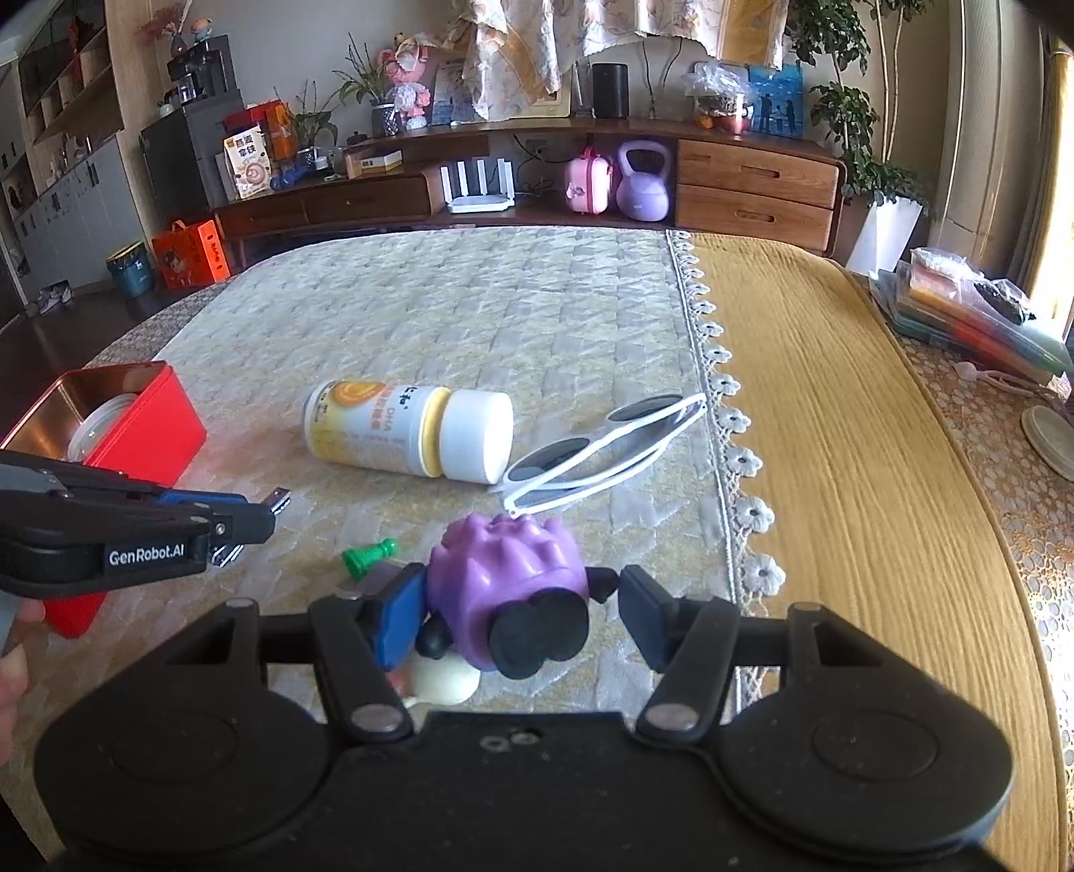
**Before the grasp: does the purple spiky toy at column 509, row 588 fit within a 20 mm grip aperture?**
No

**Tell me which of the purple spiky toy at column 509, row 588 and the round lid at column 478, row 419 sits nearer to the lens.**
The purple spiky toy

